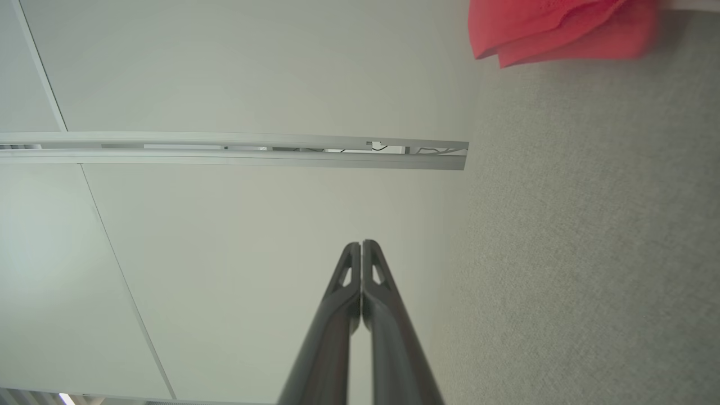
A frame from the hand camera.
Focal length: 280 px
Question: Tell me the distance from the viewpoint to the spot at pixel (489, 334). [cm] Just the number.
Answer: 27.5

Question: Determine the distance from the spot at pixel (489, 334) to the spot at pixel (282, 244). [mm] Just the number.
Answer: 615

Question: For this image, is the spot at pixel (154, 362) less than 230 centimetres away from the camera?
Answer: yes

